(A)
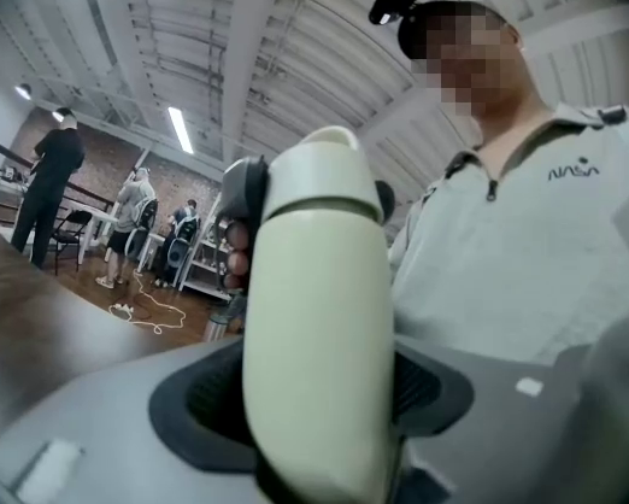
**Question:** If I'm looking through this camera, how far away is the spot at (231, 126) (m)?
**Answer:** 2.03 m

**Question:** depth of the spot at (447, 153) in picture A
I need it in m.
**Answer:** 1.66 m

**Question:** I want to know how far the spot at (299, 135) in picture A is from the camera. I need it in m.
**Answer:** 2.25 m

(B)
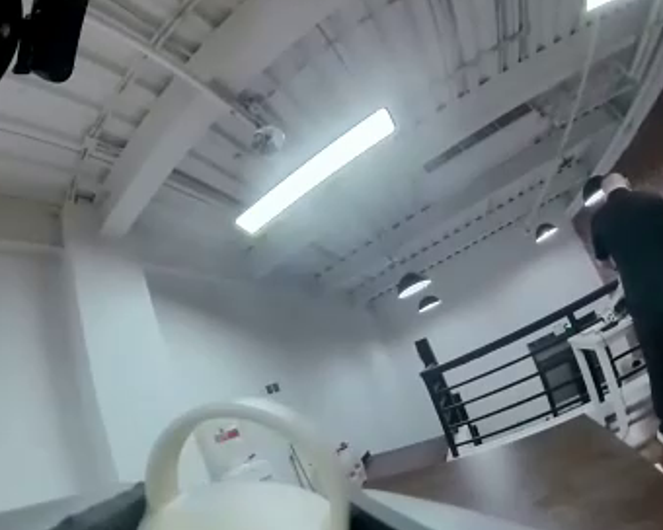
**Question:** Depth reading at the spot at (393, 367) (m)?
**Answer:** 5.56 m

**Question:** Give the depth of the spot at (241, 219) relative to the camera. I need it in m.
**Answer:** 1.82 m

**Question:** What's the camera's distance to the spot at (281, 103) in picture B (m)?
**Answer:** 1.89 m

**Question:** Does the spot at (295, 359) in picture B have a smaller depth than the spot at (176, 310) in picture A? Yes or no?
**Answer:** no

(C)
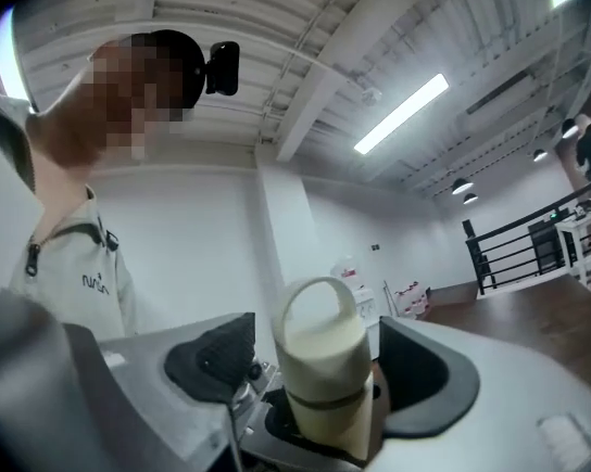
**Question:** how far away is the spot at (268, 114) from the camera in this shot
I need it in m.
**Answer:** 1.51 m

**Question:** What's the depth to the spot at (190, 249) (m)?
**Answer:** 1.37 m

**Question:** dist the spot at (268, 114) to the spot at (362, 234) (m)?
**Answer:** 2.02 m

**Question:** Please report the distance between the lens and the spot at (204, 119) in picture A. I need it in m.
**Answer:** 2.24 m

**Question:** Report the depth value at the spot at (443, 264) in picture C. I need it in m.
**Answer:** 3.28 m

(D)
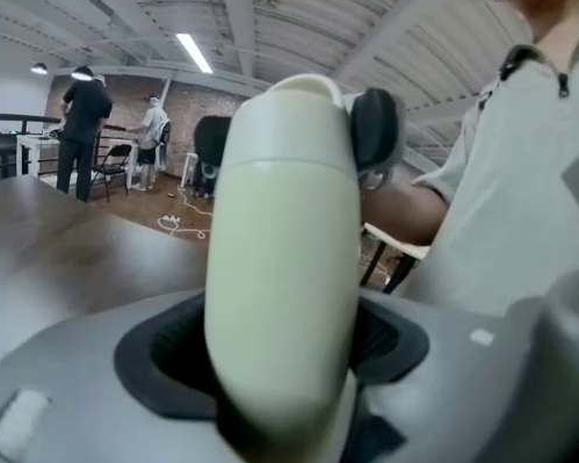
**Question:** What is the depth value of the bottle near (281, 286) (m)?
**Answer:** 0.07 m

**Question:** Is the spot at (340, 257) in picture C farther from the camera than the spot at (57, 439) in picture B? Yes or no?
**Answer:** yes

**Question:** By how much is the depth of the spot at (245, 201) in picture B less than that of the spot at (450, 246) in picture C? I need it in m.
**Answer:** 1.19 m

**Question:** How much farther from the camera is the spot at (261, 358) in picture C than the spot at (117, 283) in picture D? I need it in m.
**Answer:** 1.06 m

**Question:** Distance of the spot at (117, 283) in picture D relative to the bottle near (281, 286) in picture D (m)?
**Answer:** 0.38 m

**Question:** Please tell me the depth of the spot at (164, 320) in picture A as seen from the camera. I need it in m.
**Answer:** 1.51 m

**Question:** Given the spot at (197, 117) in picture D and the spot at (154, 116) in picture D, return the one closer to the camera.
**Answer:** the spot at (154, 116) in picture D

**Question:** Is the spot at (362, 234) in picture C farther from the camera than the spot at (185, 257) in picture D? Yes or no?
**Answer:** yes

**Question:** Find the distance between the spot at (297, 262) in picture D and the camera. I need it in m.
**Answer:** 0.07 m

